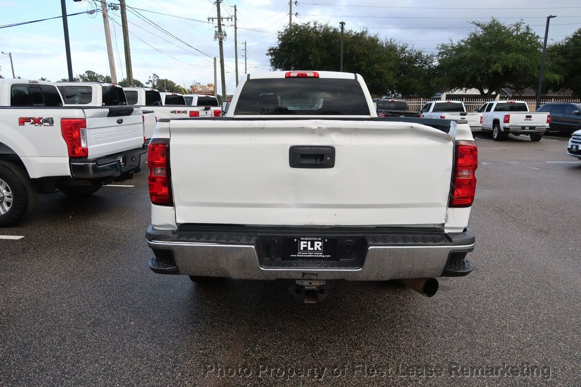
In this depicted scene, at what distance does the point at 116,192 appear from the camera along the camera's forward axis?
834 centimetres

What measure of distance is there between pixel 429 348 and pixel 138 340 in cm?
214

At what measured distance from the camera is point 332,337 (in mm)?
3184

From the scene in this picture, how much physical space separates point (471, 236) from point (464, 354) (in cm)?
88

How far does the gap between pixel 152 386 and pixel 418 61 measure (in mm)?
52183

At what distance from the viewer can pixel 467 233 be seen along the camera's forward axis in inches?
111

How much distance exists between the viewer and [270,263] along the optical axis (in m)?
2.77

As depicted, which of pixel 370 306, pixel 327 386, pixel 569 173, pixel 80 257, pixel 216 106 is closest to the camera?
pixel 327 386

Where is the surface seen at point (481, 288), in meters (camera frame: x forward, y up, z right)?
(4.02, -0.91, 1.84)

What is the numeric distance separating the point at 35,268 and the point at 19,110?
2280 mm

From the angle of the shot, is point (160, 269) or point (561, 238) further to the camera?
point (561, 238)

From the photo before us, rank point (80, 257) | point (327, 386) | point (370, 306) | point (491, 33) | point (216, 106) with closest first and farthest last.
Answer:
point (327, 386)
point (370, 306)
point (80, 257)
point (216, 106)
point (491, 33)

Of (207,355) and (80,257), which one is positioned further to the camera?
(80,257)

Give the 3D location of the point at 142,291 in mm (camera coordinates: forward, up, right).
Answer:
(3910, -919, -1379)

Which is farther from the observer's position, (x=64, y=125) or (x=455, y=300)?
(x=64, y=125)

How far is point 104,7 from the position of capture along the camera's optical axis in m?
20.8

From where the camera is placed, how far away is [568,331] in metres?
3.26

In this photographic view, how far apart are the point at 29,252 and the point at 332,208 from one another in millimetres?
4122

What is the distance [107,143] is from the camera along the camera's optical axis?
604cm

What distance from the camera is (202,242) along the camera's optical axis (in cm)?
271

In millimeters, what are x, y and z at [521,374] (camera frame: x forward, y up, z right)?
(2760, -1190, 1519)

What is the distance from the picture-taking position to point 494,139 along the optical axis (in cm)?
1980

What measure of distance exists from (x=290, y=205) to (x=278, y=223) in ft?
0.47
